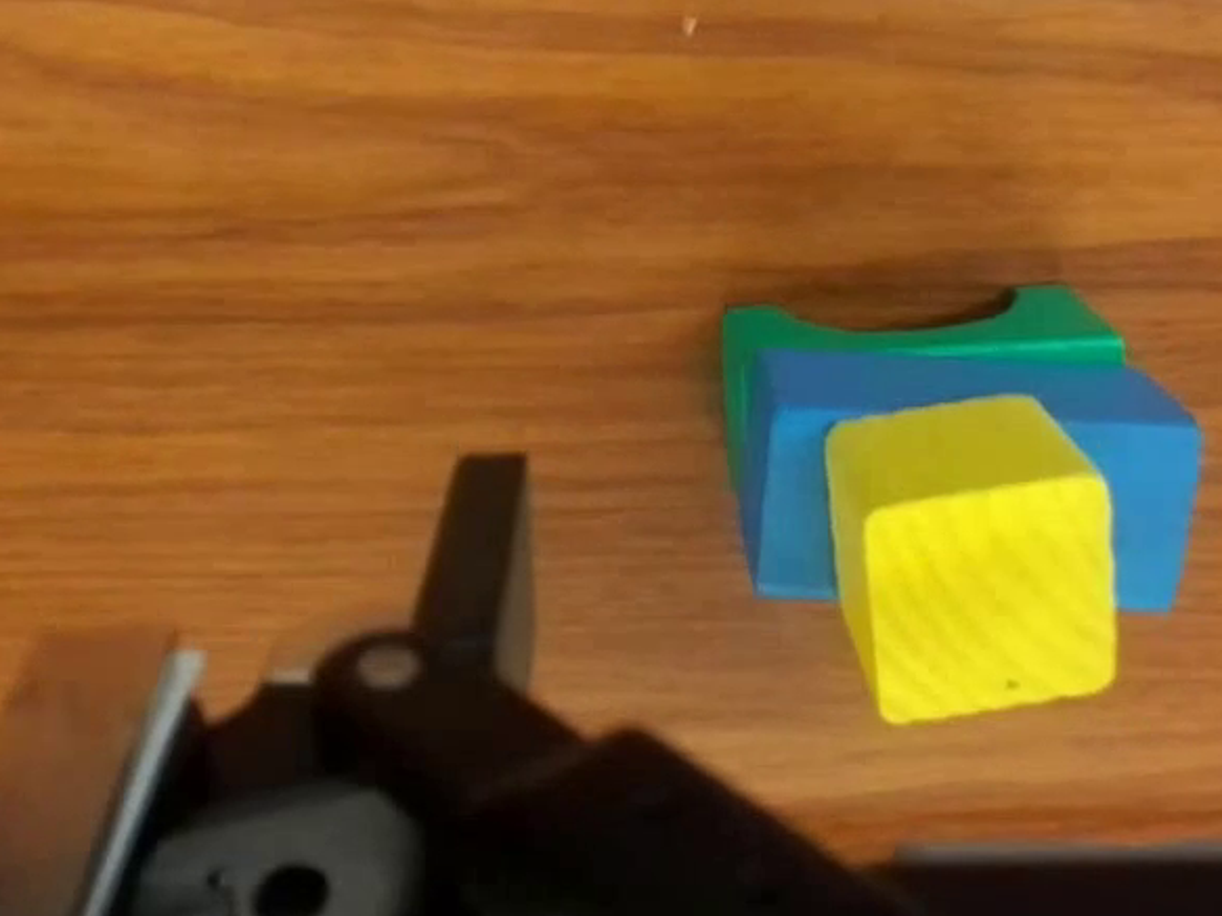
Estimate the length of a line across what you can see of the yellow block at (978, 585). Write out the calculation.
Physical span ≈ 4.1 cm
Edges: (955, 403), (995, 710)
Span in pixels = √((995 − 955)² + (710 − 403)²) = 310 px
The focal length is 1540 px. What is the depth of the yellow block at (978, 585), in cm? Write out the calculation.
Depth = focal length × physical span / span in pixels = 1540 × 4.1 / 310 = 20.4 cm
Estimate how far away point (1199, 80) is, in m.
0.265
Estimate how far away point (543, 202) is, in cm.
26.4
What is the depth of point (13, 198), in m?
0.259
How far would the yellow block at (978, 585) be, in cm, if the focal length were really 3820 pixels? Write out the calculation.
Depth = focal length × physical span / span in pixels = 3820 × 4.1 / 310 = 50.5 cm
